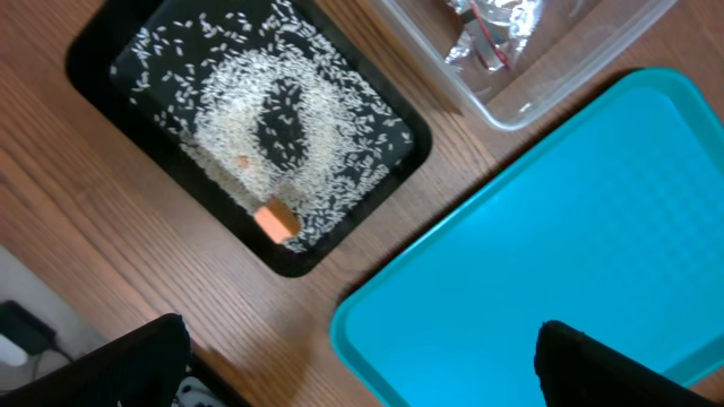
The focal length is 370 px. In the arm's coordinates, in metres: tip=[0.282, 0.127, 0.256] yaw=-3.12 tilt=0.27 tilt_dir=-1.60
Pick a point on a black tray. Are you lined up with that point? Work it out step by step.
Black tray: at (119, 20)
Spot straight below the gripper: (359, 190)
Error right in the picture: about -0.201 m
Error up in the picture: about 0.145 m
Picture right, in the arm's axes = (cos(yaw), sin(yaw)) = (cos(-3.12), sin(-3.12)) = (-1.000, -0.022)
Picture up, in the arm's axes = (-sin(yaw), cos(yaw)) = (0.022, -1.000)
Move = error right * picture right + error up * picture up = -0.201 * (-1.000, -0.022) + 0.145 * (0.022, -1.000) = (0.204, -0.141) m
Goal = tip + move = (0.282, 0.127) + (0.204, -0.141) = (0.486, -0.014) m
Length of the move = sqrt(0.204^2 + (-0.141)^2) = 0.248 m
Lined up (within 0.02 m)? 0.248 >= 0.02, so no
